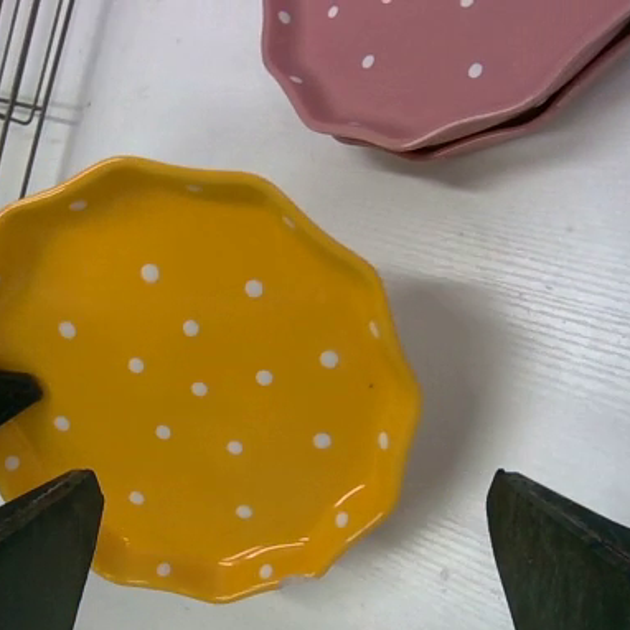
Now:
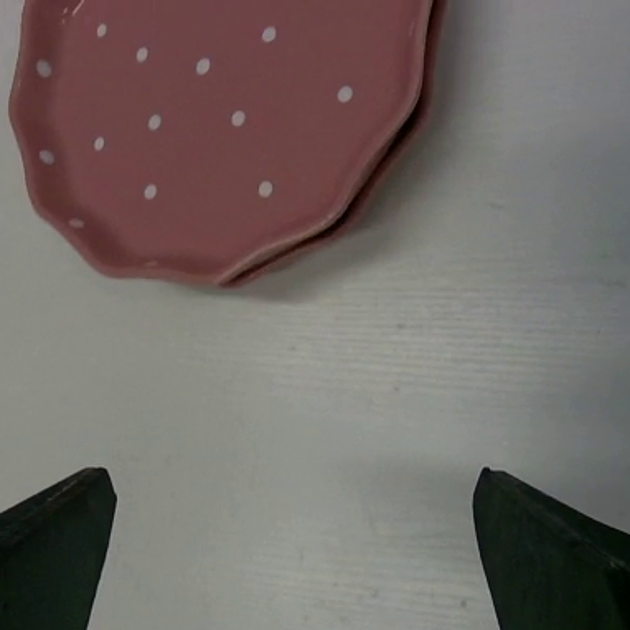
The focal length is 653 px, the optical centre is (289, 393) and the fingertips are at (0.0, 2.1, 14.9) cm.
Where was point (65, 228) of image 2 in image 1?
[285, 82]
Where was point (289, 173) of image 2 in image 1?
[501, 59]
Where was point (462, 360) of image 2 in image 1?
[623, 272]
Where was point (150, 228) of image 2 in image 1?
[359, 93]
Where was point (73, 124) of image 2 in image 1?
out of view
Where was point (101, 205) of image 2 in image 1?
[321, 67]
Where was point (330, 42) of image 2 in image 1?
out of view
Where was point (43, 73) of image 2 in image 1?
out of view
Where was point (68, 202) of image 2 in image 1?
[293, 60]
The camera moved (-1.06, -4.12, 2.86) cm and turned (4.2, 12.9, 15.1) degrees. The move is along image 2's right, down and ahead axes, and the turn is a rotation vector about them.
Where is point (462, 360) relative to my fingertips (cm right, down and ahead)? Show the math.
Match in image 1: (623, 272)
Lens distortion: small
With the camera's turn undone = (623, 272) rotated by (-4.2, -12.9, -15.1) degrees = (420, 271)
Disparity in y = 271 - 360 = -89 px
Pixels from centre = 271 - 393 = -122 px
Depth = (focal length · move down - pixels from centre · move ahead) / disparity = (653 · (-4.12) - (-122) · 2.86) / (-89) = (-2690.36 - (-348.92)) / (-89) = -2341.44 / (-89) = 26.3 cm
Right of the camera = (x - centre x) · depth / focal length = (462 - 289) · 26.3 / 653 = 7.0 cm
Down from the camera = (y - centre y) · depth / focal length = (360 - 393) · 26.3 / 653 = -1.3 cm
From the fingertips = (right, down, depth) - fingertips = (7.0, -1.3, 26.3) - (0.0, 2.1, 14.9) = (7.0, -3.4, 11.4) cm
Between the fingers? no
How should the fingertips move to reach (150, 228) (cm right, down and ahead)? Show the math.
Match in image 1: (359, 93)
Lens distortion: small
With the camera's turn undone = (359, 93) rotated by (-4.2, -12.9, -15.1) degrees = (140, 157)
Disparity in y = 157 - 228 = -71 px
Pixels from centre = 157 - 393 = -236 px
Depth = (focal length · move down - pixels from centre · move ahead) / disparity = (653 · (-4.12) - (-236) · 2.86) / (-71) = (-2690.36 - (-674.96)) / (-71) = -2015.4 / (-71) = 28.4 cm
Right of the camera = (x - centre x) · depth / focal length = (150 - 289) · 28.4 / 653 = -6.0 cm
Down from the camera = (y - centre y) · depth / focal length = (228 - 393) · 28.4 / 653 = -7.2 cm
From the fingertips = (right, down, depth) - fingertips = (-6.0, -7.2, 28.4) - (0.0, 2.1, 14.9) = (-6.0, -9.3, 13.5) cm
Between the fingers? no
